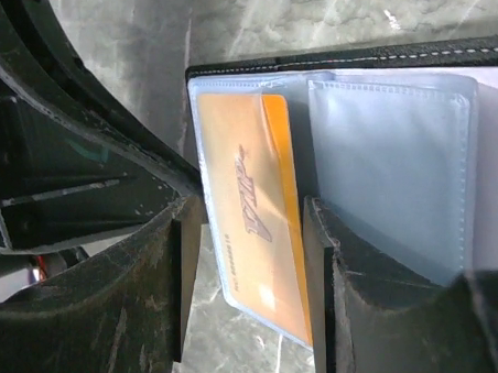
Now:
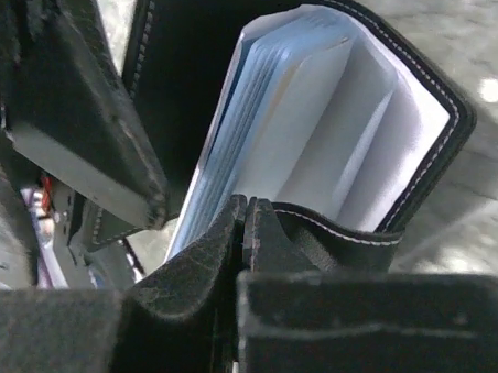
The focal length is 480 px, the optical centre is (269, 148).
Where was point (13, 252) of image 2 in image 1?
moved
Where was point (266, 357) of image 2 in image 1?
on the gripper
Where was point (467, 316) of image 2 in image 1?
on the gripper
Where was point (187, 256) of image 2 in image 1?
on the gripper
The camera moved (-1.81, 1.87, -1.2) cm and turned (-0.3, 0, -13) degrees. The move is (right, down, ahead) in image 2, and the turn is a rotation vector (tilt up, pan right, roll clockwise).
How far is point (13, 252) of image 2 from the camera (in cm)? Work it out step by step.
Match in image 1: it moved, so can't triangulate
Estimated depth ≈ 9.3 cm
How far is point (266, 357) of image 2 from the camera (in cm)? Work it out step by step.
Match in image 1: it moves with the camera, so can't triangulate
Estimated depth ≈ 3.1 cm
